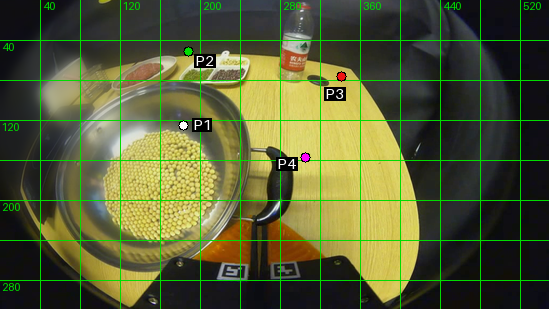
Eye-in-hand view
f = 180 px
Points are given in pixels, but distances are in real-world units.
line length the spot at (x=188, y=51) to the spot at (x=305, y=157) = 555 millimeters
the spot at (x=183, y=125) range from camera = 220 millimeters
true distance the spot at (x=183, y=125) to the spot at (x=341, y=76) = 436 millimeters
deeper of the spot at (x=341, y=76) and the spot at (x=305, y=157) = the spot at (x=341, y=76)
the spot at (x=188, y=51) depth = 432 millimeters
